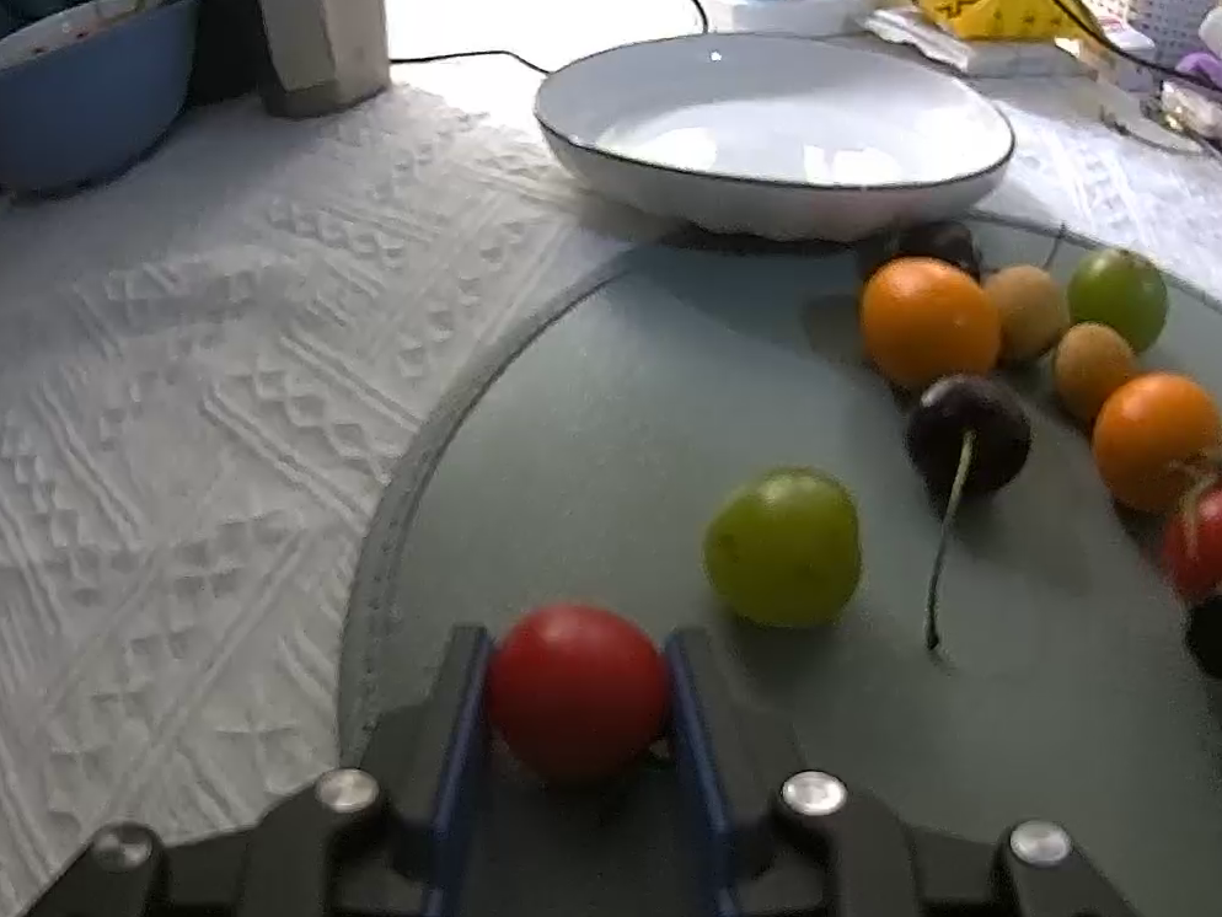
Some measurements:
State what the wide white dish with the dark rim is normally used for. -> It is normally used for holding or serving food.
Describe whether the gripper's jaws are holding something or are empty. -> The jaws are holding a small round red fruit between them.
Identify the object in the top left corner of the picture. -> It is a blue bowl-like container.
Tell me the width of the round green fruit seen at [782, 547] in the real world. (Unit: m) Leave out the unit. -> 0.029
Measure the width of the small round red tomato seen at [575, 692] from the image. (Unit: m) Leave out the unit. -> 0.027
